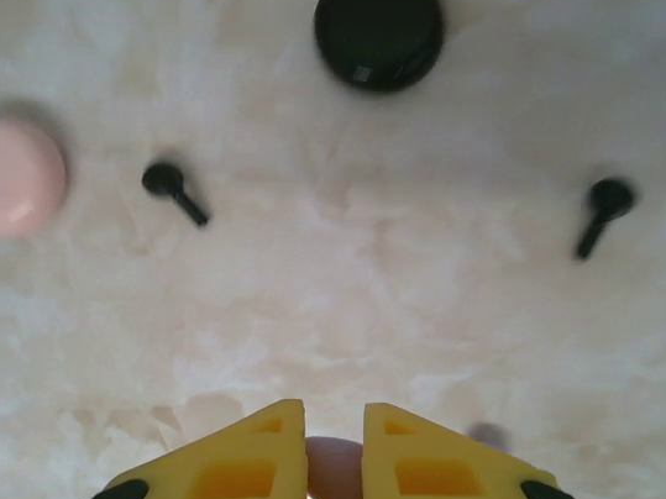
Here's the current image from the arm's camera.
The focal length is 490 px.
The depth of pixel x=593, y=259 is 0.184 meters.
The distance between the camera and pixel x=619, y=371 comes out to 0.183 meters.
In this image, the depth of pixel x=33, y=161 is roughly 0.191 meters.
From pixel x=33, y=161 to pixel x=258, y=327 it is 0.111 meters.
Seen from the camera, pixel x=404, y=283 lies at a depth of 0.192 meters.
In this image, the depth of pixel x=164, y=495 is roughly 0.061 meters.
